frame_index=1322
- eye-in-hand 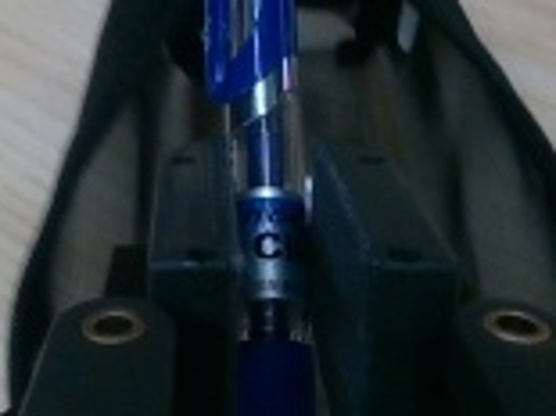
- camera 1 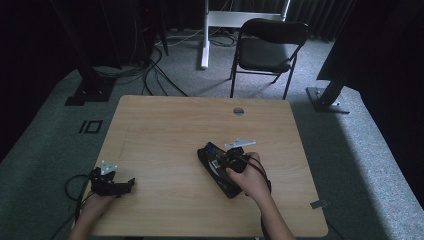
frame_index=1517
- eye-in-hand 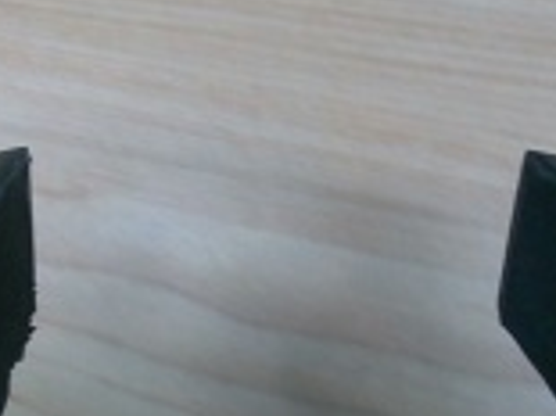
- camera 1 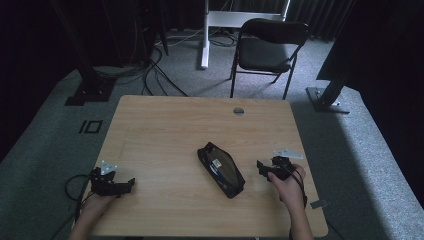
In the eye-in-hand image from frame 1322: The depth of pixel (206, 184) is 92 mm.
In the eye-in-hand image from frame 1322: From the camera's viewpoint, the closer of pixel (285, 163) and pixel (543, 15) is pixel (285, 163).
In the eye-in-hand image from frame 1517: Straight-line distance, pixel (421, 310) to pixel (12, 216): 85 mm.
